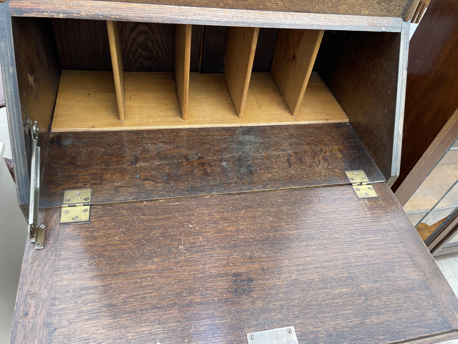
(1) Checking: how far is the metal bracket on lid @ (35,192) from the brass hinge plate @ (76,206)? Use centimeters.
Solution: About 8cm.
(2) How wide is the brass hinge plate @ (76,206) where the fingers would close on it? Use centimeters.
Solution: I'd say 6cm.
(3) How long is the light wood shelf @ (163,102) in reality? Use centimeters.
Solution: close to 67cm
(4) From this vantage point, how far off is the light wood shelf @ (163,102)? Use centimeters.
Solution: Depth: 107cm.
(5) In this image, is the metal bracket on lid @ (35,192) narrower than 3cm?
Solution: yes
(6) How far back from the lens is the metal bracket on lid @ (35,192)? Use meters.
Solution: It's about 0.82m away.
